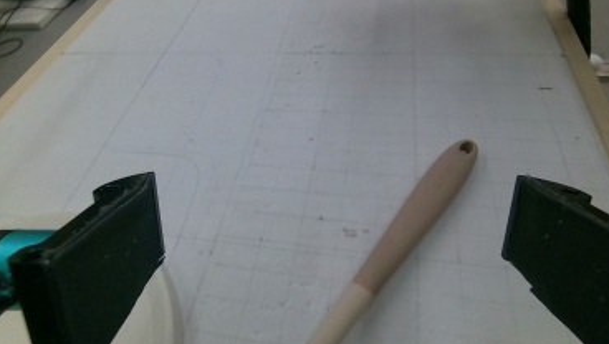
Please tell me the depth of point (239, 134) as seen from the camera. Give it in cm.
28.9cm
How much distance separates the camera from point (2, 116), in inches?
13.3in
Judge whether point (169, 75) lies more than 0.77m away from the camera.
no
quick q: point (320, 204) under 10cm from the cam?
no
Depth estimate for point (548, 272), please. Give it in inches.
3.2in
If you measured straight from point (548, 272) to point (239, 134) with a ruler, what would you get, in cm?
23.9cm
